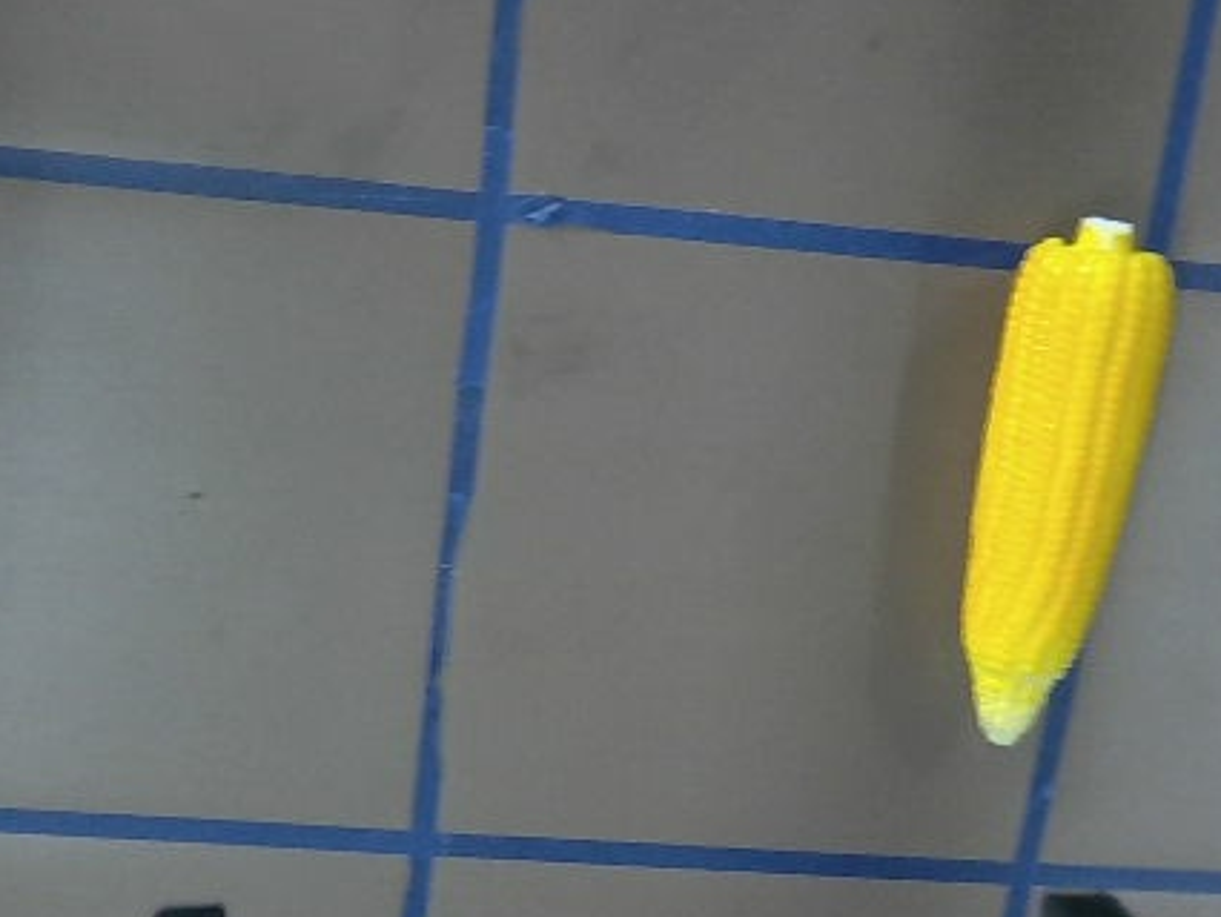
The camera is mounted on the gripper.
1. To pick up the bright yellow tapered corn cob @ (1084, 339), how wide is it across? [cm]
Around 4.9 centimetres, I'd say.
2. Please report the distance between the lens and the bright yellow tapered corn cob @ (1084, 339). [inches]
It's about 17.0 inches away.
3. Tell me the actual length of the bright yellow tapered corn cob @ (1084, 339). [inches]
About 7.4 inches, I think.
